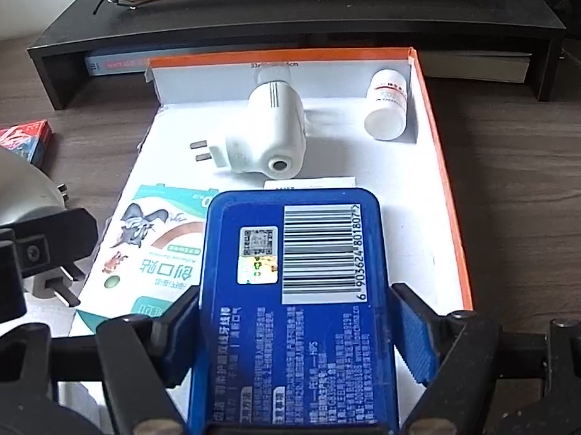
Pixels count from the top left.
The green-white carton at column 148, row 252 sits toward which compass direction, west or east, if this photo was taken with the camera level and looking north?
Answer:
West.
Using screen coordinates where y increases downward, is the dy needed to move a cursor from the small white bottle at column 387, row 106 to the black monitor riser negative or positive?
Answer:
Negative.
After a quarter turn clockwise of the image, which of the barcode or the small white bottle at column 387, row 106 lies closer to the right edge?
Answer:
The small white bottle.
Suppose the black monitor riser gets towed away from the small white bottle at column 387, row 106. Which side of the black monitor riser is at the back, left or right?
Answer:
Right.
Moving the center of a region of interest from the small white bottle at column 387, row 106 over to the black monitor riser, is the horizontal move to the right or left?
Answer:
Left.
